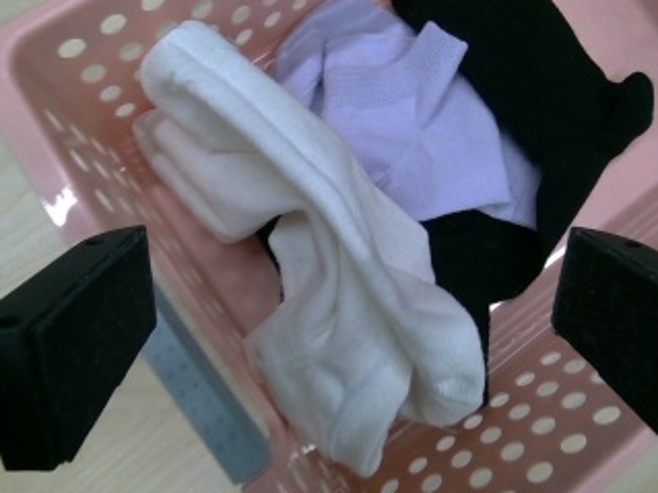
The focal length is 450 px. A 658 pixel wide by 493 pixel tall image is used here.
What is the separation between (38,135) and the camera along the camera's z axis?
12.4cm

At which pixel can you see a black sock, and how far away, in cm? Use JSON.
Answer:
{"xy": [531, 91], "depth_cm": 21.4}

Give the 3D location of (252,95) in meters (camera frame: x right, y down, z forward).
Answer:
(-0.021, -0.041, 0.121)

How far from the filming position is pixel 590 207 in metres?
0.229

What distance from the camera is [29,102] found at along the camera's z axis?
0.127 m

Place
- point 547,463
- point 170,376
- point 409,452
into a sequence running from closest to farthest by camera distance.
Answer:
point 170,376
point 547,463
point 409,452

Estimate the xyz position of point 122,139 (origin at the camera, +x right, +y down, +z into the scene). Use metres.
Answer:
(-0.092, -0.048, 0.198)

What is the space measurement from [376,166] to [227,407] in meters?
0.121

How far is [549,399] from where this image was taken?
17.5 cm

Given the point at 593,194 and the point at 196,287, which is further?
the point at 593,194

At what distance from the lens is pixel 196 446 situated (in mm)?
201

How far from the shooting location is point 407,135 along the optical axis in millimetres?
207

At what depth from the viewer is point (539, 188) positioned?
20.8cm

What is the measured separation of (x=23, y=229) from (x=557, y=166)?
24.7 cm

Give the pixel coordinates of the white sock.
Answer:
(343,308)

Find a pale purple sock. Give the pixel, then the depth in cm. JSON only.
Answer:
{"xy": [415, 133], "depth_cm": 20.8}

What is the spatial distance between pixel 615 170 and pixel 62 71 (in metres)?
0.253

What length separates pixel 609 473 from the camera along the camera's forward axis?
134mm

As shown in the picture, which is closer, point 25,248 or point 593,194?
point 25,248

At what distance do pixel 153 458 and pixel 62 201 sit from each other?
0.432 feet
